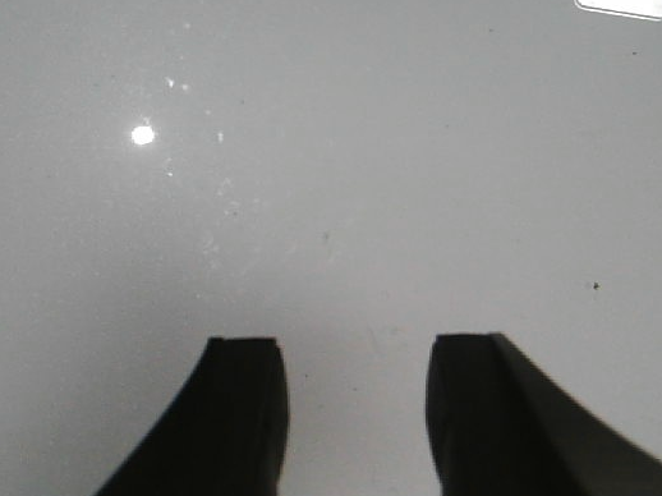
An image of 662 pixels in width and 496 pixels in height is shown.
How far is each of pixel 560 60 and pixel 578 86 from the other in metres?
0.022

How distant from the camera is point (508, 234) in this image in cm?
35.2

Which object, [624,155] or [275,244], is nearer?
[275,244]

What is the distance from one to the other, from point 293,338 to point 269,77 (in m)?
0.161

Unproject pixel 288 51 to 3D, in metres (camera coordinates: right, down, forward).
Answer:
(-0.027, -0.122, 0.387)

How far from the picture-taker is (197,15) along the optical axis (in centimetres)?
39.1

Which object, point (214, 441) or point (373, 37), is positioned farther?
point (373, 37)

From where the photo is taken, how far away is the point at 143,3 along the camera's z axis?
39.1 centimetres

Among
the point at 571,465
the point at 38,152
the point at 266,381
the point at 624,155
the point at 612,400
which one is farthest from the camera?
the point at 624,155

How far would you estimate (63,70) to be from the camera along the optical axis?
367 mm

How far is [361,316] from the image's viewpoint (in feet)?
1.073

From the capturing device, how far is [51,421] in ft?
0.972

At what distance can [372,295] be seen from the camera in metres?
0.332

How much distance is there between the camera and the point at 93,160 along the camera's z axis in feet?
1.138

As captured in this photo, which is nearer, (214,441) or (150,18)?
(214,441)

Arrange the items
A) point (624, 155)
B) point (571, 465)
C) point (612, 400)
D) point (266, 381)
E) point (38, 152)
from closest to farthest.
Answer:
point (571, 465) → point (266, 381) → point (612, 400) → point (38, 152) → point (624, 155)

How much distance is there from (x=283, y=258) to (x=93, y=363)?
104 millimetres

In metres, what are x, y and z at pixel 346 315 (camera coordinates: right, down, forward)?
(0.008, 0.035, 0.327)

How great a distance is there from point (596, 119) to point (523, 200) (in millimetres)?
80

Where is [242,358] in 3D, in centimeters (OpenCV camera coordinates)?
(-1.5, 1.8, 10.6)

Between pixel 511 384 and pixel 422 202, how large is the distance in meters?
0.264

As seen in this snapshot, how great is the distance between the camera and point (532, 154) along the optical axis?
374 mm

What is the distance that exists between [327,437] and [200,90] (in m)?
0.209
